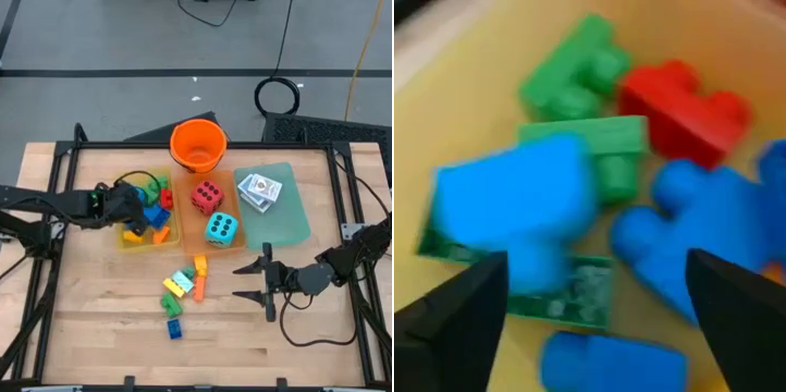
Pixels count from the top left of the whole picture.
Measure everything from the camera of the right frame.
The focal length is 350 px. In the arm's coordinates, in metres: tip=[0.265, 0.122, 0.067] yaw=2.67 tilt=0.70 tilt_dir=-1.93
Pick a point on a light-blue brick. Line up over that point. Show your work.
Light-blue brick: pixel (522, 207)
Spot straight below the gripper: (596, 283)
Error right in the image ≈ -0.029 m
Error up in the image ≈ 0.026 m
Image right, in the arm's axes = (cos(yaw), sin(yaw)) = (cos(2.67), sin(2.67)) = (-0.891, 0.454)
Image up, in the arm's axes = (-sin(yaw), cos(yaw)) = (-0.454, -0.891)
Move = error right × image right + error up × image up = -0.029 × (-0.891, 0.454) + 0.026 × (-0.454, -0.891) = (0.014, -0.036) m
Target = tip + move = (0.265, 0.122) + (0.014, -0.036) = (0.279, 0.086) m
Length of the move = √(0.014² + (-0.036)²) = 0.039 m
Already lined up (within 0.02 m)? 0.039 ≥ 0.02, so no
